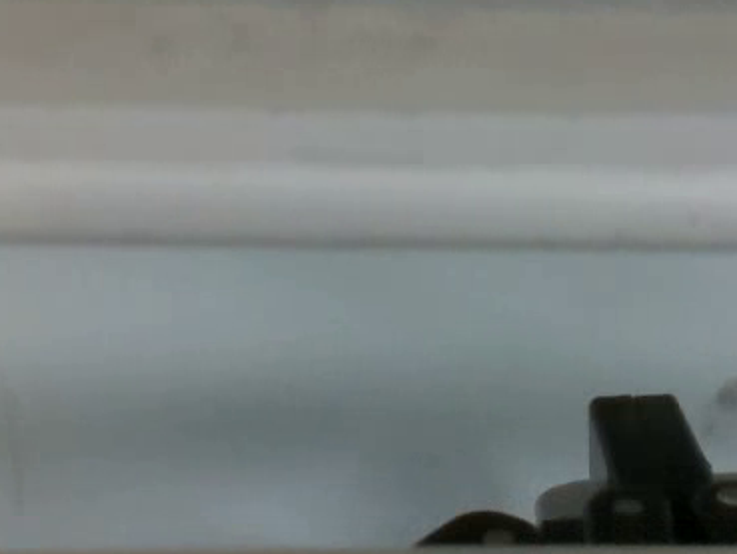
Along the viewing direction, how far away is the surface at 562,459? Measure in mm. Leave out the unit.
262
Between the surface at 106,347 and the surface at 706,269, what's the distance? Measure in mm. Leave out the unit.
131
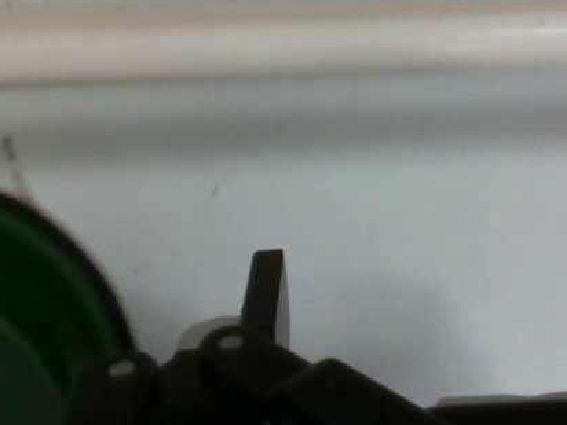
Along the viewing direction, how far away is the surface at 57,394? Measure in mm. Leave out the unit.
277
Between the surface at 4,113 and the surface at 175,260, what's the distance? Measure in mm. Leave out the unit.
84
